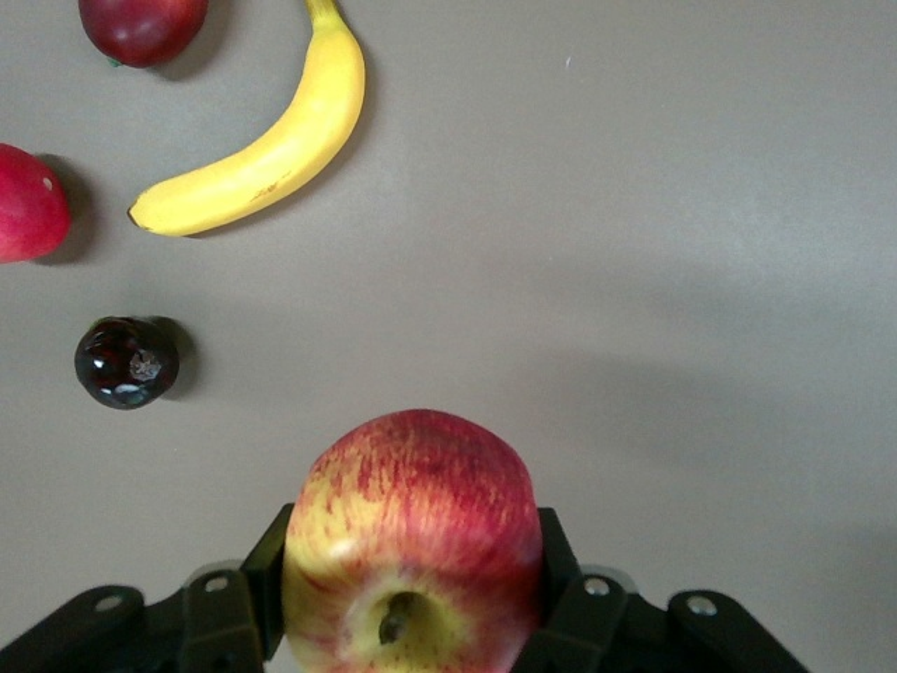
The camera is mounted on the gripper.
If the camera moved only as far as the red-and-yellow apple @ (415, 554) is away, would it still fall short of the small dark plum @ (126, 359)?
yes
If we cropped this photo down to only its left half, would the banana @ (266, 140) still be in it?
yes
If each half of the frame held a separate inventory, which half's inventory, right or left, would contain the small dark plum @ (126, 359)?
left
Which direction, as seen by the camera, would carry the small dark plum @ (126, 359) toward the banana @ (266, 140) rather than away from it: right or left?
right
Turn the image upside down: which of the banana @ (266, 140) or the small dark plum @ (126, 359) would now appear higher?
the small dark plum
Would a stick that only spans the distance from the camera to the banana @ (266, 140) be long enough to touch the red-and-yellow apple @ (415, 554) from the camera?
yes
